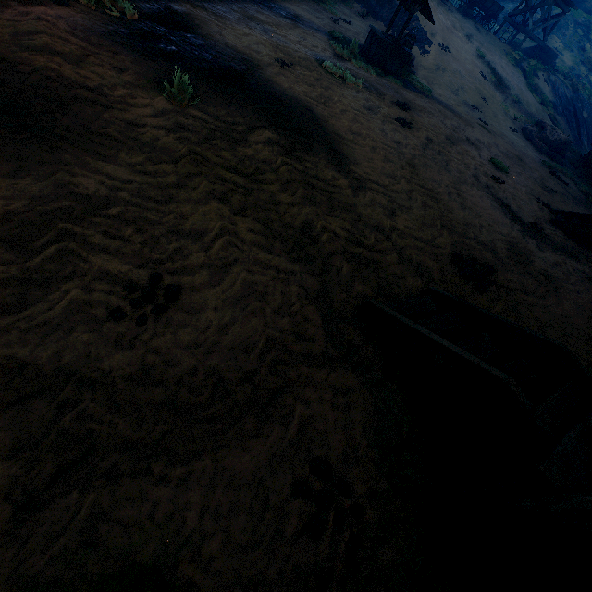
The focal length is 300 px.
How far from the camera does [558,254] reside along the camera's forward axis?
6.58 m

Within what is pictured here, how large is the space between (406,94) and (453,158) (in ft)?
12.8

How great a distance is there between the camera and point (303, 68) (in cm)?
750

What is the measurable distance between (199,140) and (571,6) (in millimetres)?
34119

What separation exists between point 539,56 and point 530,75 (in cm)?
536

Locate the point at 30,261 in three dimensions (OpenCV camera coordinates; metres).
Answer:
(-2.04, -0.27, 2.27)

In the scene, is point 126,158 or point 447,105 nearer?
point 126,158

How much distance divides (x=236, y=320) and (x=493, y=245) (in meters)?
5.64

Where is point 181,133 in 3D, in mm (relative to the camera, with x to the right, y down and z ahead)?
(-1535, -2181, 3977)

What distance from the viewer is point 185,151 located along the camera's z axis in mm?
3783

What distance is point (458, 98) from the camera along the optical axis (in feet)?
47.6

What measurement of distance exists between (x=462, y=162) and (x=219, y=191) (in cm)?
775

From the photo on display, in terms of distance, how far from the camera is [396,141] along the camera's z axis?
7.23m

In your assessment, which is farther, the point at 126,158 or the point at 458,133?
the point at 458,133

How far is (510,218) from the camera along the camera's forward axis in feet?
23.6

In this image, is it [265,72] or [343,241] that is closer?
[343,241]

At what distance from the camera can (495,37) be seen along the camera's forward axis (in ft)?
78.3

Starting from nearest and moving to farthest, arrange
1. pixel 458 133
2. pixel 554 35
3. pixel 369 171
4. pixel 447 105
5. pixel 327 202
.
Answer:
pixel 327 202, pixel 369 171, pixel 458 133, pixel 447 105, pixel 554 35

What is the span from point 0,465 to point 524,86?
31024mm

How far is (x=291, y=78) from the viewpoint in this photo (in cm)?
683

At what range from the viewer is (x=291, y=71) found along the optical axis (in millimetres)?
7047

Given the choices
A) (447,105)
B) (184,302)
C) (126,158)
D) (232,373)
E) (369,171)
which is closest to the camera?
(232,373)

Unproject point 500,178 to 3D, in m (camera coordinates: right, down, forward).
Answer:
(6.19, -3.56, 8.94)
